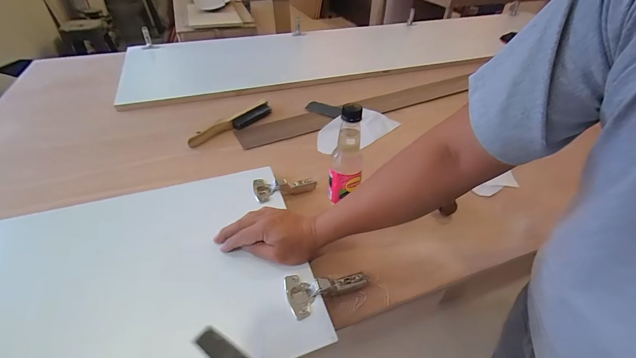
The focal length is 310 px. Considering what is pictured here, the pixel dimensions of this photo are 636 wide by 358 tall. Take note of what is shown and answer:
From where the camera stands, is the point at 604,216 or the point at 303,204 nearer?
the point at 604,216

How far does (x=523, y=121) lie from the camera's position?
27.8 centimetres

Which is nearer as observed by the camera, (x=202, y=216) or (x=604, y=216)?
(x=604, y=216)

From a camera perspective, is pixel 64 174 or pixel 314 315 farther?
pixel 64 174

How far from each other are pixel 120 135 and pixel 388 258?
67.9cm

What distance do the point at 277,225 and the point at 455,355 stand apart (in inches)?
37.63

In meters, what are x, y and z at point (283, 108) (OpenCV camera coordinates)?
(-0.094, -0.193, 0.844)

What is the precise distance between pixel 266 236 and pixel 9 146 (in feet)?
2.277

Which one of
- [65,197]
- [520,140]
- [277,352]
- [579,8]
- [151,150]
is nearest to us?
[579,8]

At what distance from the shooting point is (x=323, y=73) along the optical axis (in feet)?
5.039

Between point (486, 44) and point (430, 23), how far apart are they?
0.350m

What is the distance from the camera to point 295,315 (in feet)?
1.294

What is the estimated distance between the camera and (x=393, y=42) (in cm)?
146.8

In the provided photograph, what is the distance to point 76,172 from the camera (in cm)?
62.9

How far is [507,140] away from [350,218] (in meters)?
0.207

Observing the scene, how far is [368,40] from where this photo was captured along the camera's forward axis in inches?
55.52

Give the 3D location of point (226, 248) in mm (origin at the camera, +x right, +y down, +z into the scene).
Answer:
(-135, 102, 454)

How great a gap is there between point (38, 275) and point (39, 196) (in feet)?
0.601

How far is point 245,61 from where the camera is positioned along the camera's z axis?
4.545 feet

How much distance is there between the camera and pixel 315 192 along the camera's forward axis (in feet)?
1.962

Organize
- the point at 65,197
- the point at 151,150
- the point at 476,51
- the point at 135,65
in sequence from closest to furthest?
the point at 65,197
the point at 151,150
the point at 135,65
the point at 476,51

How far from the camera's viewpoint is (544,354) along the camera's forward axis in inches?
16.82

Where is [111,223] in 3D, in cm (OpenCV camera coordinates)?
(-35.1, 7.6, 52.4)
